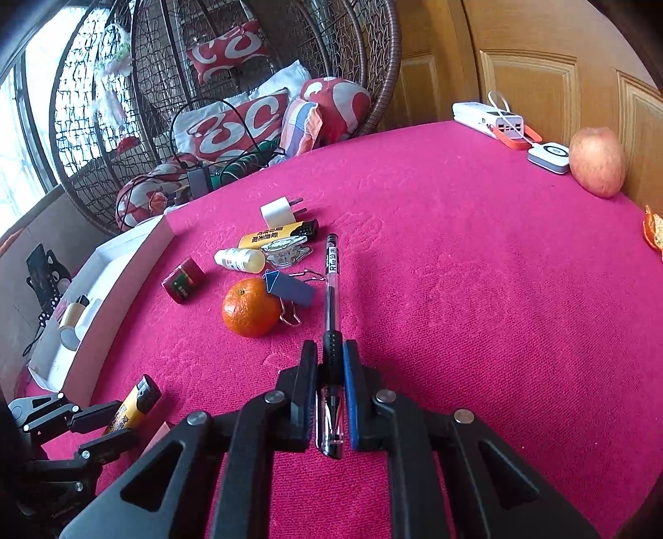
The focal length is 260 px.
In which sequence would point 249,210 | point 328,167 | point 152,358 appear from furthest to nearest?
1. point 328,167
2. point 249,210
3. point 152,358

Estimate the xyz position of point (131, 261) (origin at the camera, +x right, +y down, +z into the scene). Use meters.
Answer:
(-0.250, -0.023, 0.253)

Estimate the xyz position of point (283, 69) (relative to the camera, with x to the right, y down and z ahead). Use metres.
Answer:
(-0.171, -0.781, 0.699)

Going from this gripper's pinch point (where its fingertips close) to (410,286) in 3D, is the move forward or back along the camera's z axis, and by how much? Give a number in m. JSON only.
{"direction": "forward", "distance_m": 0.031}

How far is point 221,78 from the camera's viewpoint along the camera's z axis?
0.732 m

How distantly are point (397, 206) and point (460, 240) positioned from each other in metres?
0.076

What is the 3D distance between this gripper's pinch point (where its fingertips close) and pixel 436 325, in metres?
0.061

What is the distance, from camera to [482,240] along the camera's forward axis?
0.550 ft

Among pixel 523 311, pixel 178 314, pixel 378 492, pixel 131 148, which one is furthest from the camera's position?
pixel 131 148

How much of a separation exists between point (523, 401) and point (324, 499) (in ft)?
0.348

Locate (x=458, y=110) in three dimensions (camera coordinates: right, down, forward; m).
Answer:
(0.248, -0.324, 0.361)

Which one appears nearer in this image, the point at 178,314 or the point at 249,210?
the point at 178,314

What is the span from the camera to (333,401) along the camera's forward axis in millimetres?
89

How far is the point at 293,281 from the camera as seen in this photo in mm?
156

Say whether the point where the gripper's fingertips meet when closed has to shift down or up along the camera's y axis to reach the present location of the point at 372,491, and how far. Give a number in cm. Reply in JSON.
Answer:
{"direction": "down", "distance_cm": 5.7}

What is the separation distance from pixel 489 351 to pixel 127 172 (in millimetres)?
993

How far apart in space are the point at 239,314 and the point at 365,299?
81mm

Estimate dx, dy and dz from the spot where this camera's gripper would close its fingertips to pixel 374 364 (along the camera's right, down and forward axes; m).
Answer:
(0.023, 0.008, 0.001)

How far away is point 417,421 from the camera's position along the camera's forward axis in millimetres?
61

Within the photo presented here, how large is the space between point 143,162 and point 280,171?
69.2cm

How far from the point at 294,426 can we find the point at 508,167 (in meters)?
0.331

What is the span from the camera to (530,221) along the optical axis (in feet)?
0.537

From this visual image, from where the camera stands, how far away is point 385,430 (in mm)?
62

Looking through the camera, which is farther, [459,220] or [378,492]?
[459,220]

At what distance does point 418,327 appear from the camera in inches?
5.43

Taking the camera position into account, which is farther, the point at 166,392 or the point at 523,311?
the point at 166,392

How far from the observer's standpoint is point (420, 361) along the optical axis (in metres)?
0.123
